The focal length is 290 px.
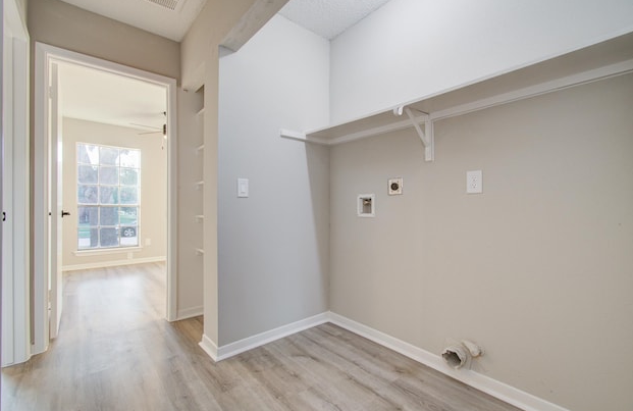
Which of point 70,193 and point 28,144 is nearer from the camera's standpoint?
point 28,144

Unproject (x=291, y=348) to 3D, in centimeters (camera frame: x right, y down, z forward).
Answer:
(-19, 104, 209)

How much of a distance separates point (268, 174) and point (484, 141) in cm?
144

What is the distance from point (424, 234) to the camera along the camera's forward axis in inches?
75.3

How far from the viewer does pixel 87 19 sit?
2.24 metres

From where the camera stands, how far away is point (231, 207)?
201 centimetres

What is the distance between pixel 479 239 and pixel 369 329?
1.11 m

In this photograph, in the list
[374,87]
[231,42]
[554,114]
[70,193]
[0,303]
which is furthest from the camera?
[70,193]

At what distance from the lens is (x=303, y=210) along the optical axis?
95.9 inches

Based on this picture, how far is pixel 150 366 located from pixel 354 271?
1576 millimetres

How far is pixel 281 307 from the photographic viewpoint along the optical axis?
7.51 ft

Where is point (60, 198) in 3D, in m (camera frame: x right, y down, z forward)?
(-2.17, -0.06, 2.42)

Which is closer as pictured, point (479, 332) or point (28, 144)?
point (479, 332)

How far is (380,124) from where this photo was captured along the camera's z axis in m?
2.08

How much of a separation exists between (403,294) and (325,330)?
76 cm

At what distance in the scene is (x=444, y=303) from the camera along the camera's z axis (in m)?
1.80

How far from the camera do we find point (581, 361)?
4.32ft

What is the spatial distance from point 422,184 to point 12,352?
2890mm

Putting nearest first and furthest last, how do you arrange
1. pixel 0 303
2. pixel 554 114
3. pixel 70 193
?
1. pixel 0 303
2. pixel 554 114
3. pixel 70 193

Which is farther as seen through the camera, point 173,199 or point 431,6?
point 173,199

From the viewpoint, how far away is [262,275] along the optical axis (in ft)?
7.12

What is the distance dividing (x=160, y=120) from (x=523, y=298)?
212 inches

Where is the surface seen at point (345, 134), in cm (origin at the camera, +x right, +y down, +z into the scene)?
(23, -58, 235)
